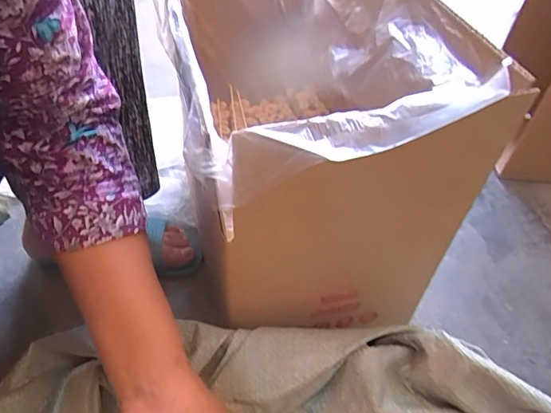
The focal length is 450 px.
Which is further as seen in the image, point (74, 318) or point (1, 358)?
point (74, 318)

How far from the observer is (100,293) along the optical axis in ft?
0.956

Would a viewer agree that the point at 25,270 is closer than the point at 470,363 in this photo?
No

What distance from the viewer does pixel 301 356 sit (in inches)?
13.51

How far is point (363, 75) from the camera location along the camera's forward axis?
0.456 meters

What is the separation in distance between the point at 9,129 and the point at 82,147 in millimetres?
51

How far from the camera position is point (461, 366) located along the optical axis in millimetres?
350

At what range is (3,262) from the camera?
580 millimetres

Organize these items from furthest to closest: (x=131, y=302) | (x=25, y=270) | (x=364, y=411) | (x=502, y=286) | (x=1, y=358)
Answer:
(x=502, y=286)
(x=25, y=270)
(x=1, y=358)
(x=364, y=411)
(x=131, y=302)

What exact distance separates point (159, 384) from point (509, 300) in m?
0.497

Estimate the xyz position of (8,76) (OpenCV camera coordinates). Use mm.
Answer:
(-164, -80, 258)

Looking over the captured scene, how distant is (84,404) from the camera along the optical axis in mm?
366

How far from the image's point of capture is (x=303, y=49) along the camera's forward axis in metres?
0.598

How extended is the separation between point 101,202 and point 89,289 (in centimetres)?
6.2

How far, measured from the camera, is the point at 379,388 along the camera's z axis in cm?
34.7

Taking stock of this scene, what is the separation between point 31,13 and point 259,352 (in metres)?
0.280

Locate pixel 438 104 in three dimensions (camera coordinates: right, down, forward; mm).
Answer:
(88, -56, 279)

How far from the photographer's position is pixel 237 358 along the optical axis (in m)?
0.354

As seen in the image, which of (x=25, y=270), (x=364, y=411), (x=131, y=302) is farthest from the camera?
(x=25, y=270)

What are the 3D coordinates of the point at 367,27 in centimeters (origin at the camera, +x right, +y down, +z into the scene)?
(8.9, -18.2, 50.5)

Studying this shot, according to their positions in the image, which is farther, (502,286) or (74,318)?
(502,286)

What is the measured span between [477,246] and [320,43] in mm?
358

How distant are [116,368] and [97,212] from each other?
0.110 m
